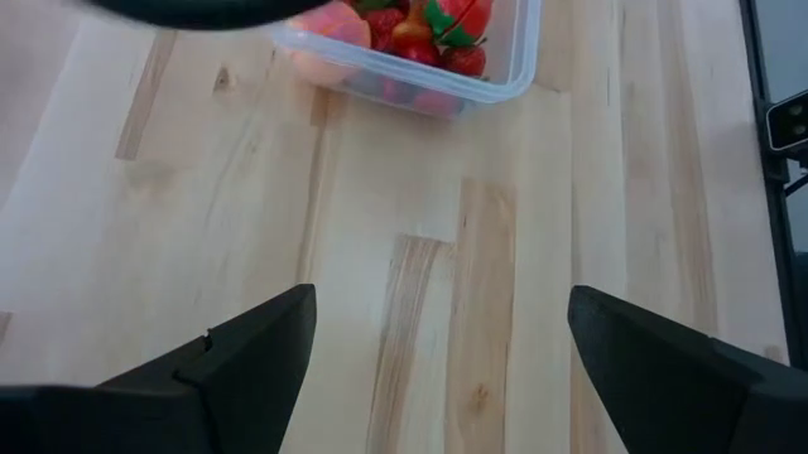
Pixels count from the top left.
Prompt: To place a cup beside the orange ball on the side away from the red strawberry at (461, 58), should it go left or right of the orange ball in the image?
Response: left

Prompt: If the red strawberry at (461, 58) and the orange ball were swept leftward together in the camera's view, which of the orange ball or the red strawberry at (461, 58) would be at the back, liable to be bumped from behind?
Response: the red strawberry

